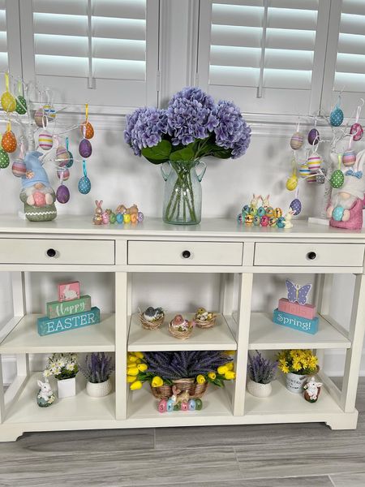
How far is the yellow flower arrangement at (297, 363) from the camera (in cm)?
187.2
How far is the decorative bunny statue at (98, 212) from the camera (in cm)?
159.7
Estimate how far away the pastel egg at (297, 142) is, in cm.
180.7
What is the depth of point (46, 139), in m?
1.629
